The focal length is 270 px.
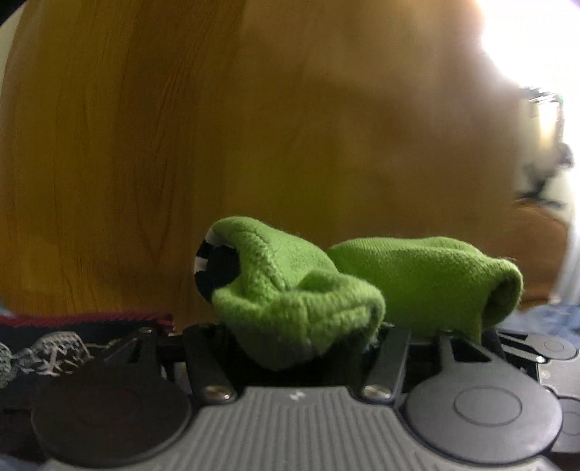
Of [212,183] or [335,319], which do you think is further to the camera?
[212,183]

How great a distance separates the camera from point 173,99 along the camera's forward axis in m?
0.19

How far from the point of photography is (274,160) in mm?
224

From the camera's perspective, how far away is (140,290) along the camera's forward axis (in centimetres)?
24.0

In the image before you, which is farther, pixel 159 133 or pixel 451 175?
pixel 451 175

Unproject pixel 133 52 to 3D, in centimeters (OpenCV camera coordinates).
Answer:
(-14.4, -17.5, 15.9)

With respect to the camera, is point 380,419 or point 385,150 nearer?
point 380,419

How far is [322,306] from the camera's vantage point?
0.07 metres

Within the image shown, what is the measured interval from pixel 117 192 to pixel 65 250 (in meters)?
0.10

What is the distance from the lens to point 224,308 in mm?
79

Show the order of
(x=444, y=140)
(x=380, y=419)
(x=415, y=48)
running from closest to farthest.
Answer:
(x=380, y=419), (x=415, y=48), (x=444, y=140)

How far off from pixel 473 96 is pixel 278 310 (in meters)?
0.32

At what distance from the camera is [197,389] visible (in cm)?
6.0

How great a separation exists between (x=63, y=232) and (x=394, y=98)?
1.176 ft

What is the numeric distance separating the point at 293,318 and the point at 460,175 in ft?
0.94

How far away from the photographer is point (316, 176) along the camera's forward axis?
235 millimetres

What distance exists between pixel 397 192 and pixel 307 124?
11.2 cm

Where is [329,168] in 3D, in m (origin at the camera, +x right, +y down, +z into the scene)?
(0.031, -0.071, 0.234)

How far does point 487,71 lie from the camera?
0.693ft

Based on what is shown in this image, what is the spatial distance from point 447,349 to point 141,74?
0.28 metres

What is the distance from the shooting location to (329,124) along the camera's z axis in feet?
0.72

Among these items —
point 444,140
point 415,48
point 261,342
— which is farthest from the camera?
point 444,140

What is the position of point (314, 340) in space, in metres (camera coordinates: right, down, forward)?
(0.005, 0.025, 0.069)
